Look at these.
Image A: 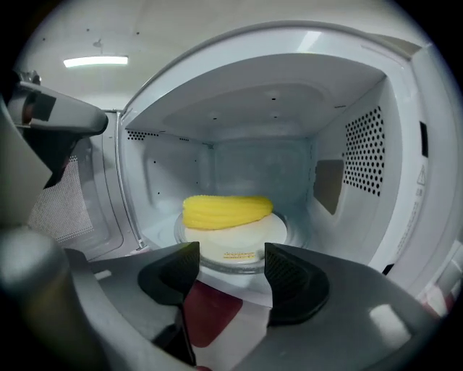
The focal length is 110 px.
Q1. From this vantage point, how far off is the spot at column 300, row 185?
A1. 252 millimetres

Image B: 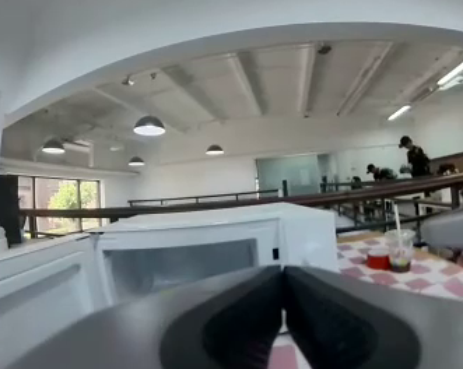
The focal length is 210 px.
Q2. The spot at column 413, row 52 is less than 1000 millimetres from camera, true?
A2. no

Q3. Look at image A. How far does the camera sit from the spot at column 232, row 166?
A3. 323 millimetres

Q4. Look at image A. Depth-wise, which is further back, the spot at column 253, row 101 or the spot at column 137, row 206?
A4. the spot at column 137, row 206

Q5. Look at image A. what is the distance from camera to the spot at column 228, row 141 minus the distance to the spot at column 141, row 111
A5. 208 millimetres

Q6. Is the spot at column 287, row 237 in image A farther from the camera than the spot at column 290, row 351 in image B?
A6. no

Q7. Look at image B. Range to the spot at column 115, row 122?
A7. 4476 millimetres

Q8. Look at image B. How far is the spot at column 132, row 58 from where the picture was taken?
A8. 1457 millimetres

